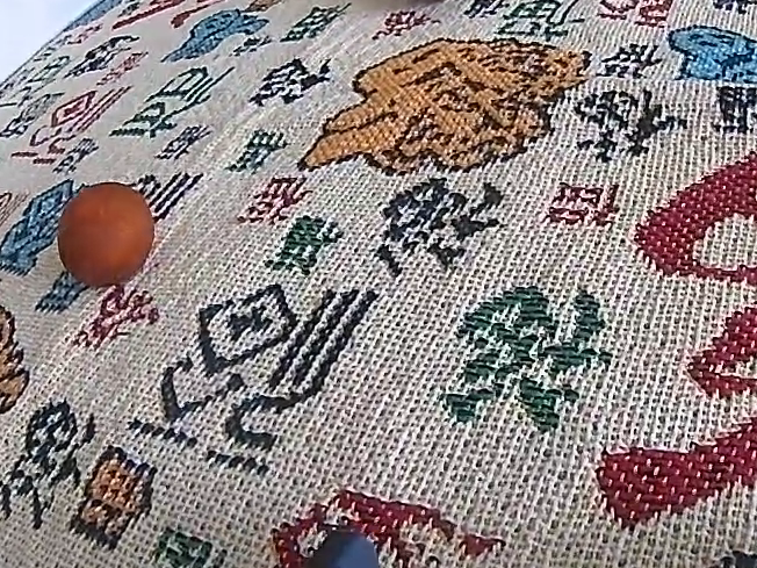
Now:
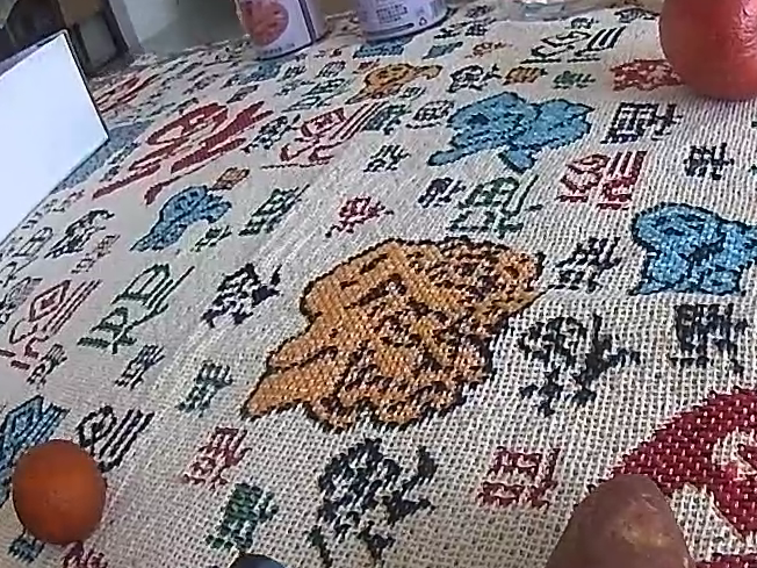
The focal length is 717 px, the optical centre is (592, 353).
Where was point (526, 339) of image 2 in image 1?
[582, 106]
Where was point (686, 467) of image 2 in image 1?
[734, 202]
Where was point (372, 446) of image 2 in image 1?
[436, 184]
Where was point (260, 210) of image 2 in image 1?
[301, 23]
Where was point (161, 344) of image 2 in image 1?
[206, 124]
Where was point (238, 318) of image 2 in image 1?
[288, 99]
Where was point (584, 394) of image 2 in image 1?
[637, 148]
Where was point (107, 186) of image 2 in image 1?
[128, 18]
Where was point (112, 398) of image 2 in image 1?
[153, 169]
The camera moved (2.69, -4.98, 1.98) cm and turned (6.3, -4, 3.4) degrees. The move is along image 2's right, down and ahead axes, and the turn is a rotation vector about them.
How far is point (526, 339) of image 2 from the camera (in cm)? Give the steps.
Same point in image 1: (582, 106)
Lens distortion: too large to triangulate
Estimated depth: about 20.5 cm
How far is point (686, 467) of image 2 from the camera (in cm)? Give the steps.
Same point in image 1: (734, 202)
Lens distortion: small
With the camera's turn undone = (734, 202) rotated by (-6.3, 4, -3.4) degrees = (777, 271)
Disparity in y = 271 - 467 = -196 px
Pixels from centre = 271 - 353 = -82 px
Depth = (focal length * move down - pixels from centre * move ahead) / disparity = (717 * (-4.98) - (-82) * 1.98) / (-196) = (-3570.66 - (-162.36)) / (-196) = -3408.3 / (-196) = 17.4 cm
